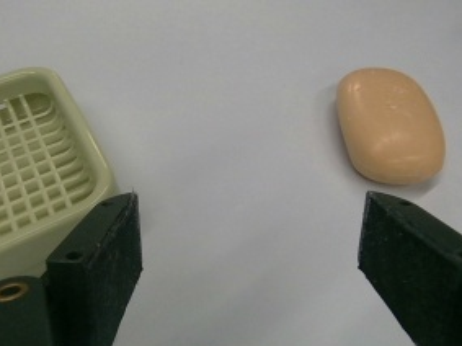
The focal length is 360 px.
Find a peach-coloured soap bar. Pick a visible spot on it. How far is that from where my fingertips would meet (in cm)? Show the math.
Where the fingertips would meet: at (244, 219), depth ≈ 11.4 cm
Peach-coloured soap bar: at (387, 116), depth ≈ 20.0 cm
Ahead = object depth - fingertip depth = 20.0 - 11.4 = 8.6 cm
Right of the fingertips ≈ 8.9 cm
Down from the fingertips ≈ -5.3 cm
Distance = √(ahead² + right² + down²) = √(8.6² + 8.9² + (-5.3)²) = 13.5 cm
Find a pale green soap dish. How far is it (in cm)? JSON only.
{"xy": [8, 173], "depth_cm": 19.1}
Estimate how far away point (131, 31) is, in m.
0.30
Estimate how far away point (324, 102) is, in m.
0.24
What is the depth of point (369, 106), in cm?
20.7
